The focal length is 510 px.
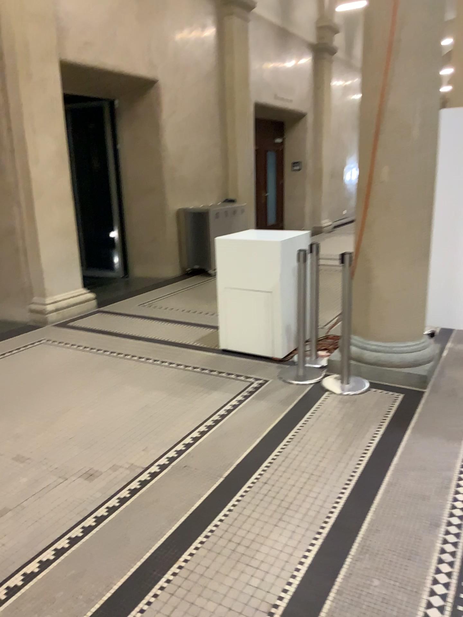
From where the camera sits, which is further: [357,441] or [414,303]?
[414,303]

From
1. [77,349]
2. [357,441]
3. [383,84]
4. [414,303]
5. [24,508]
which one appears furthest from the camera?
[77,349]

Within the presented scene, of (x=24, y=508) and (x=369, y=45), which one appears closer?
(x=24, y=508)

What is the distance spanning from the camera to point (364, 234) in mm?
3559

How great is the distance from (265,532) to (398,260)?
214 cm

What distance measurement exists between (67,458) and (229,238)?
85.0 inches

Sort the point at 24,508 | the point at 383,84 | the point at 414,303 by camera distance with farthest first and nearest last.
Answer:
the point at 414,303 → the point at 383,84 → the point at 24,508

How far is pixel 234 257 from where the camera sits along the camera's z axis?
13.9 feet

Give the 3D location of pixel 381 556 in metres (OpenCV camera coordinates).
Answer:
(0.60, 1.01, 2.03)

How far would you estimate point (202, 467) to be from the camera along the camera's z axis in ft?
8.81

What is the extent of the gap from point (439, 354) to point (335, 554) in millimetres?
2254

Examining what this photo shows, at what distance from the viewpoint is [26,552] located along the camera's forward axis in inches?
82.8

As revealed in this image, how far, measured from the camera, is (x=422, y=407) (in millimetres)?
3244

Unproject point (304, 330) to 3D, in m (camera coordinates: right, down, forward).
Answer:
(0.61, 0.24, 4.30)

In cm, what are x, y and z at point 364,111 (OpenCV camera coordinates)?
(94, -134, 361)

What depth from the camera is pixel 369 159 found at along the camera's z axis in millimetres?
3520

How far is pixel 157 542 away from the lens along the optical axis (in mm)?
2148

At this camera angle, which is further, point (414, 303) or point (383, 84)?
point (414, 303)

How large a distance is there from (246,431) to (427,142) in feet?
7.25

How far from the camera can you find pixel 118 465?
107 inches

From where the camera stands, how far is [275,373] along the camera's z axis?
153 inches

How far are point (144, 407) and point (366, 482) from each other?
1.51 m

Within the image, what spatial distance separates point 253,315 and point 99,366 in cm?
131
